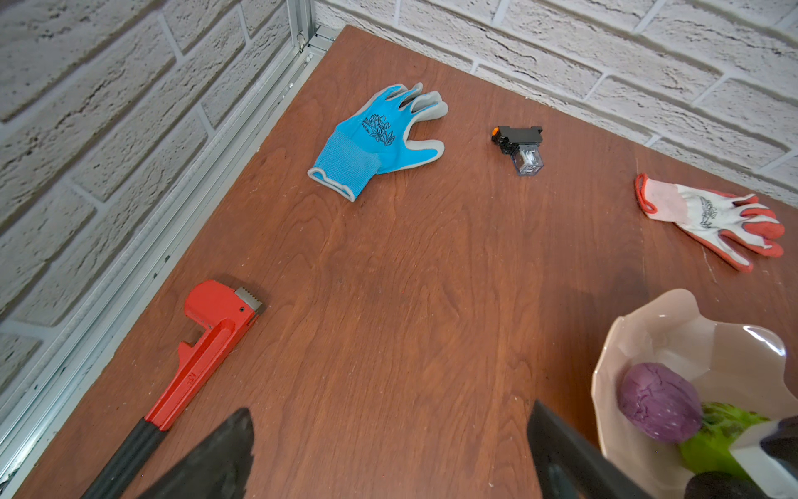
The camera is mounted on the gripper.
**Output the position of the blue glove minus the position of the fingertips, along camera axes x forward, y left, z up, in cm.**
[25.8, 3.7, 17.5]

